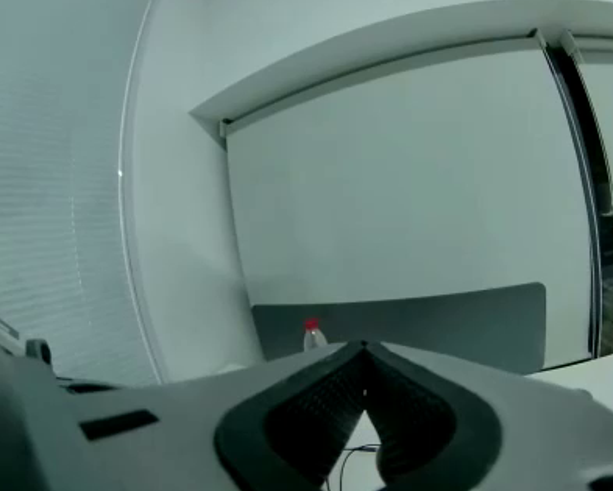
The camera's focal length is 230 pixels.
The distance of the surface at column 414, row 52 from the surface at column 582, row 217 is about 76.0 cm.
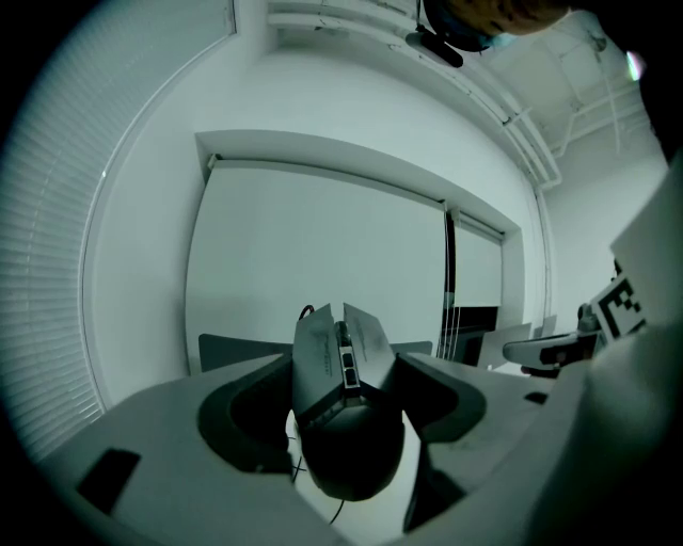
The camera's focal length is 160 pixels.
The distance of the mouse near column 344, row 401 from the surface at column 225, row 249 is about 70.1 cm.
